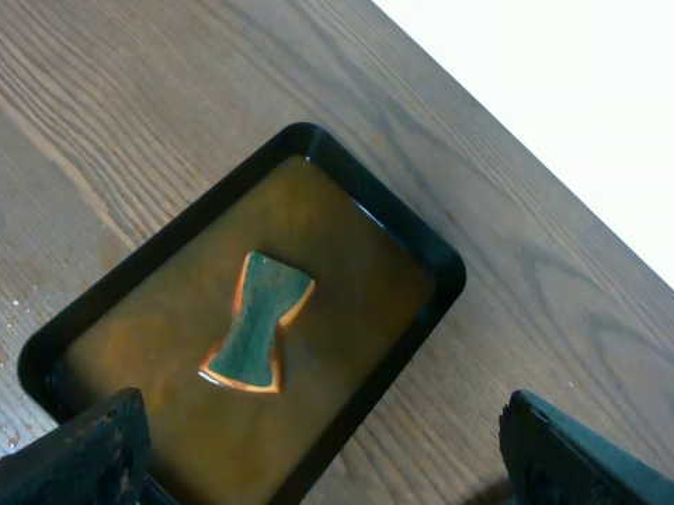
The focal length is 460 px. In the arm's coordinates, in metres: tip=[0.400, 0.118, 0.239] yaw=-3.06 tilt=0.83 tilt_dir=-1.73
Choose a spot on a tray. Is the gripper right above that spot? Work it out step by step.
Tray: at (304, 140)
Where the gripper would land: (233, 416)
Gap right in the image ≈ 0.040 m
Gap up in the image ≈ 0.219 m
Image right, in the arm's axes = (cos(yaw), sin(yaw)) = (cos(-3.06), sin(-3.06)) = (-0.997, -0.082)
Image up, in the arm's axes = (-sin(yaw), cos(yaw)) = (0.082, -0.997)
Move = gap right * image right + gap up * image up = 0.040 * (-0.997, -0.082) + 0.219 * (0.082, -0.997) = (-0.022, -0.222) m
New position = tip + move = (0.400, 0.118) + (-0.022, -0.222) = (0.378, -0.104) m
Distance to move = sqrt((-0.022)^2 + (-0.222)^2) = 0.223 m
Lined up (within 0.02 m)? 0.223 >= 0.02, so no
